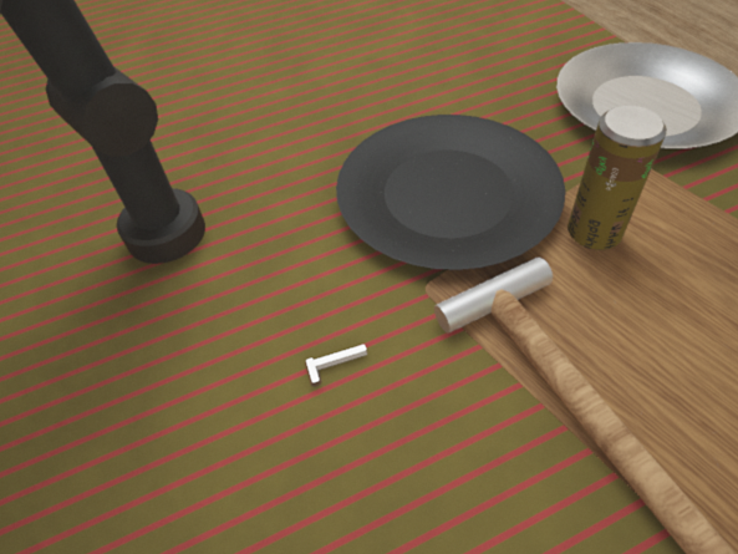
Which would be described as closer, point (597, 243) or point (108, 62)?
point (108, 62)

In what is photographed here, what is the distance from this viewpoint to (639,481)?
0.397m

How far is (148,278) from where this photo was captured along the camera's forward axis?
570 millimetres

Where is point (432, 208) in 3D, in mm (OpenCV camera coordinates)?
(67, -72, 600)

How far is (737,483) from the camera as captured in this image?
411mm

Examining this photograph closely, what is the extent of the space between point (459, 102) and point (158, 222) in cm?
40.0

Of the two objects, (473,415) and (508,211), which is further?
(508,211)

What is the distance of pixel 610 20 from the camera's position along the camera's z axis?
2159 millimetres

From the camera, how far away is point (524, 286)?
1.665ft

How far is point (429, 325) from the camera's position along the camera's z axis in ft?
1.686

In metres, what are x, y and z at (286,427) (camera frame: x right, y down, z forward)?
(-0.067, 0.122, 0.461)

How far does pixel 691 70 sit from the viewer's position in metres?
0.712

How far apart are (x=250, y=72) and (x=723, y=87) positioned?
60.8 centimetres

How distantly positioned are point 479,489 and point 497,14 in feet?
2.350

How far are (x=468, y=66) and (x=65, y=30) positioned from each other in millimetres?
522

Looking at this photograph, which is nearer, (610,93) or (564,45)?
(610,93)

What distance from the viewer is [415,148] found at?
65.9 centimetres
